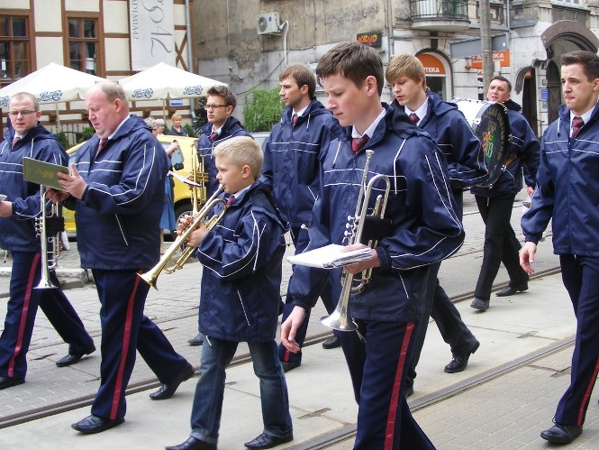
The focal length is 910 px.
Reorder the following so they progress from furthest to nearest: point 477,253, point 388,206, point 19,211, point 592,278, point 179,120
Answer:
point 179,120 → point 477,253 → point 19,211 → point 592,278 → point 388,206

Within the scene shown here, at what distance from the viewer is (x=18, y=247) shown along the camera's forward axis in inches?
247

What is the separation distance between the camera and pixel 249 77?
31.0m

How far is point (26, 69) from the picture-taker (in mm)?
25190

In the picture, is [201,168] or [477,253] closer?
[201,168]

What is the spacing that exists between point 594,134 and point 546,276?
17.7 feet

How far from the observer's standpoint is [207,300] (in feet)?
16.1

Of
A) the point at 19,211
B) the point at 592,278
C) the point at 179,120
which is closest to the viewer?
the point at 592,278

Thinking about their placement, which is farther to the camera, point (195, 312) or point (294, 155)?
point (195, 312)

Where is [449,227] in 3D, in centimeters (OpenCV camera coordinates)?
(60, 1, 362)

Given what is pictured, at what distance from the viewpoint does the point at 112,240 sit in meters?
5.34

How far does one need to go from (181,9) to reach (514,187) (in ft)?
70.4

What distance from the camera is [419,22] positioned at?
1051 inches

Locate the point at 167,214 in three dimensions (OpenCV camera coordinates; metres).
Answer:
(-1.87, -0.15, 12.84)

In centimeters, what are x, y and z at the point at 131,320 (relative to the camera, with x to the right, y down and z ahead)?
(-99, 57, 540)

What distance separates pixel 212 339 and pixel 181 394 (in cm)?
140

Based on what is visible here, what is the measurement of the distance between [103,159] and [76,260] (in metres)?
7.58

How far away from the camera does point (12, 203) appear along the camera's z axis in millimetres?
6203

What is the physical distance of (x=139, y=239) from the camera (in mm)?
5401

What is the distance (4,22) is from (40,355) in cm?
1964

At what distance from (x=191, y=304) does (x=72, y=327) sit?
259 centimetres

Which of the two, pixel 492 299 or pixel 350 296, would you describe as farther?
pixel 492 299

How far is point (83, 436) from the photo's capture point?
17.6 feet
